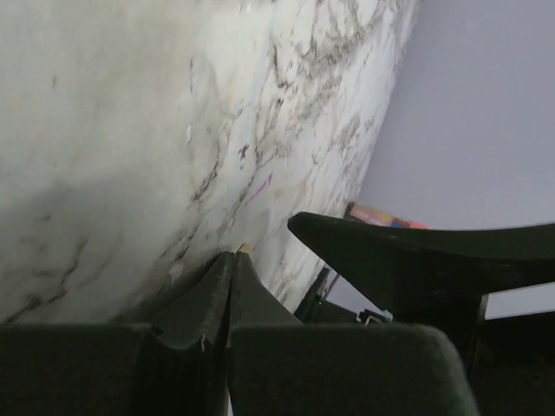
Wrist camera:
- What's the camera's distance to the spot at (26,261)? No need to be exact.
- 2in
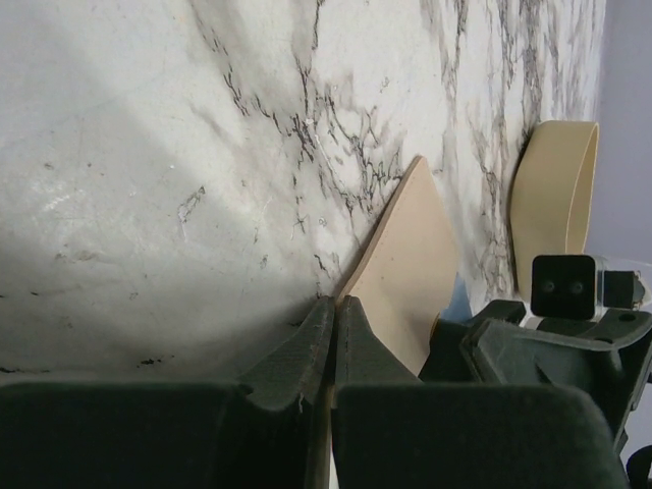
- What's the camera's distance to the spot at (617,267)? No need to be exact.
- 34in
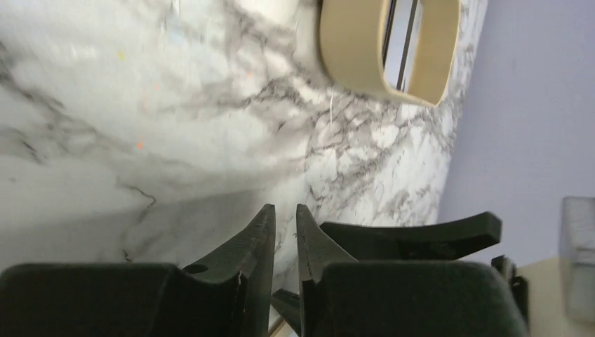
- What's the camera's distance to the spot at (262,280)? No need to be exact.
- 4in
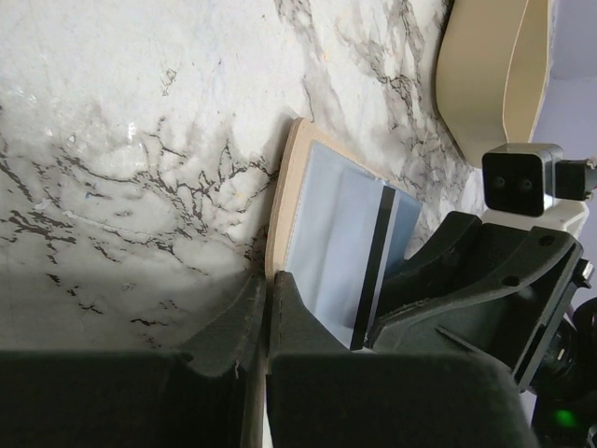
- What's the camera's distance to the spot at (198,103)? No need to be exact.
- 4in
